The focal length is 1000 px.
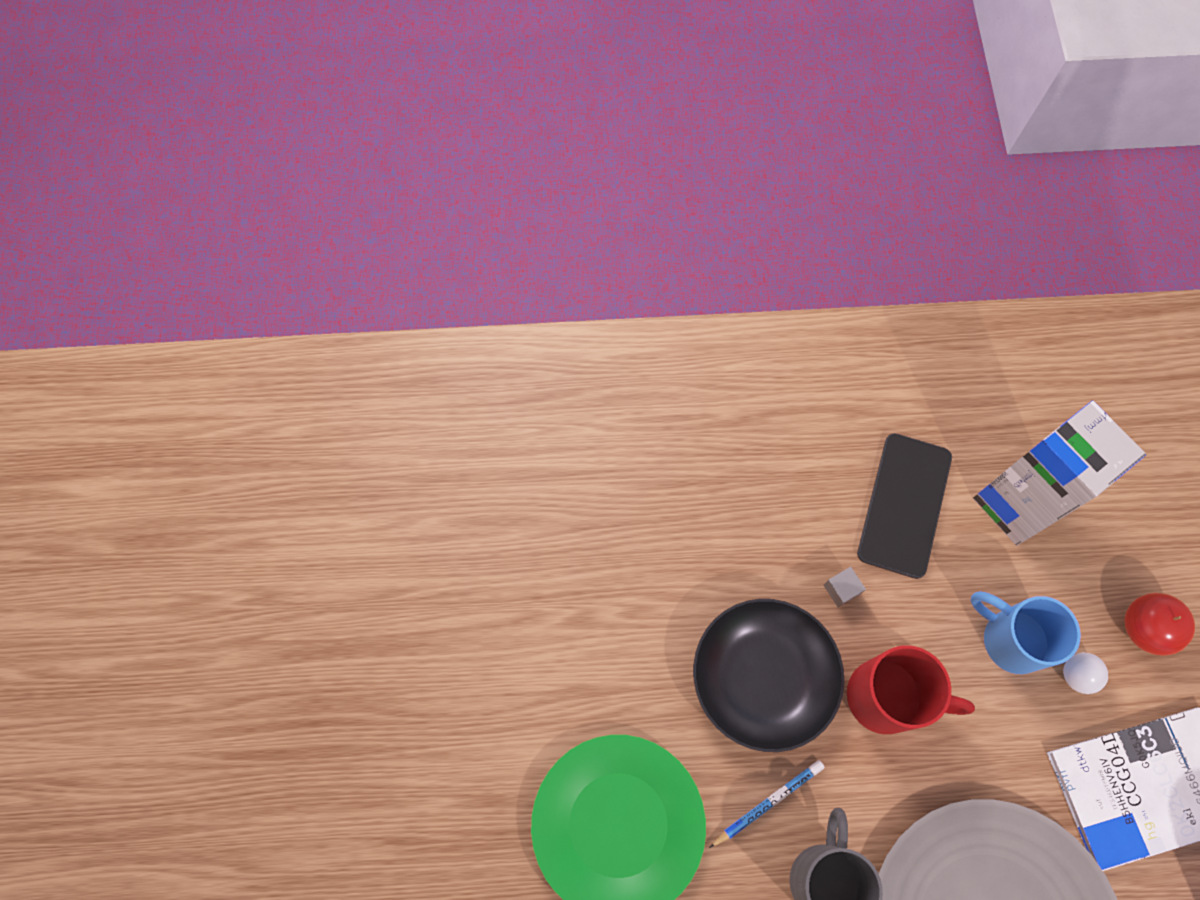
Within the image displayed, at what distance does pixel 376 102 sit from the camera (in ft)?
7.22

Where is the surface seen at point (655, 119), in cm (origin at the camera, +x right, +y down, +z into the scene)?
(12.1, -72.0, 218.4)

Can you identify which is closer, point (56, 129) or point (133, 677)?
point (133, 677)

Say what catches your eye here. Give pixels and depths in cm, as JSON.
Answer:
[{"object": "mug", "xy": [902, 691], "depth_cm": 107.7}]

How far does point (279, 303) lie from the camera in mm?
2039

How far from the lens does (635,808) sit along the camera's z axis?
1.04 m

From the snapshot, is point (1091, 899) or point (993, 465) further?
point (993, 465)

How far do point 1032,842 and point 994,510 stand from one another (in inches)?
13.70

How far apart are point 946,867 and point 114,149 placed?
6.900ft

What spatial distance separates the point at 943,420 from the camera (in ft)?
3.88

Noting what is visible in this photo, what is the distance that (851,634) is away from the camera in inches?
43.36

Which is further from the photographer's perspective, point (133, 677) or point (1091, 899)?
point (133, 677)

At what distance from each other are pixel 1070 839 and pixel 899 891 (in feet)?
0.60

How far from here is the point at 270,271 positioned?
81.25 inches

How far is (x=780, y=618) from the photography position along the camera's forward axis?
3.579ft

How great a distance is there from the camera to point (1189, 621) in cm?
104.7

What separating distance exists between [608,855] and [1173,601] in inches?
25.54

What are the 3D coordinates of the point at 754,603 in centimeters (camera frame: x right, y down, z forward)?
(16.7, 16.6, 108.2)
